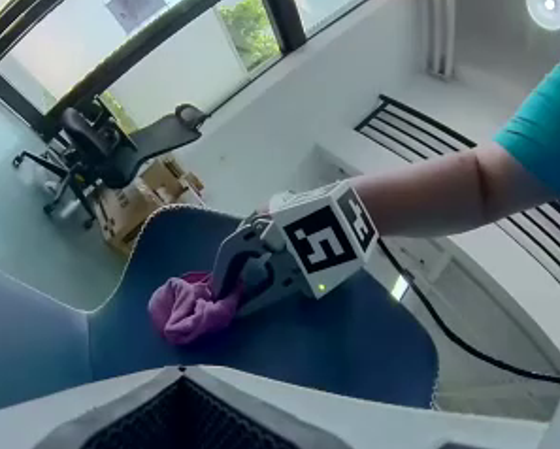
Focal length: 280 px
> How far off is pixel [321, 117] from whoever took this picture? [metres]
3.59 m
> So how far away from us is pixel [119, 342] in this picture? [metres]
0.34 m
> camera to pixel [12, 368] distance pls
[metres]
0.19 m
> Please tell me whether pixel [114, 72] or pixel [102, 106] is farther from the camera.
Pixel [114, 72]
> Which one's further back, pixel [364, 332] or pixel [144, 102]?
Pixel [144, 102]
